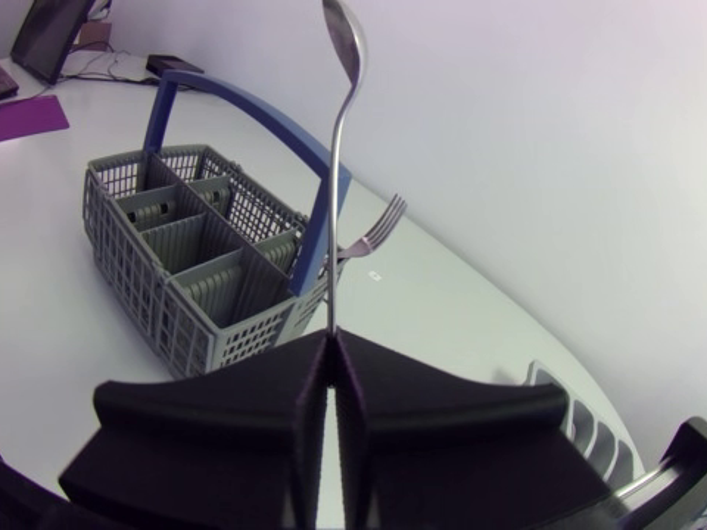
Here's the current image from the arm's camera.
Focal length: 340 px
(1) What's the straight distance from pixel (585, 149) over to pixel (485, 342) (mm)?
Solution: about 416 mm
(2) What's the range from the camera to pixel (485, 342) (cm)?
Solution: about 49.6 cm
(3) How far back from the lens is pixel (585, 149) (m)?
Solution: about 0.505 m
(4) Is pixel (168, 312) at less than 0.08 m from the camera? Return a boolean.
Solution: false
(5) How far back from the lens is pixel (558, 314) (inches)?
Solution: about 24.6 in
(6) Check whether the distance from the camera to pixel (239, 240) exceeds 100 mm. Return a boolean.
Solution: true
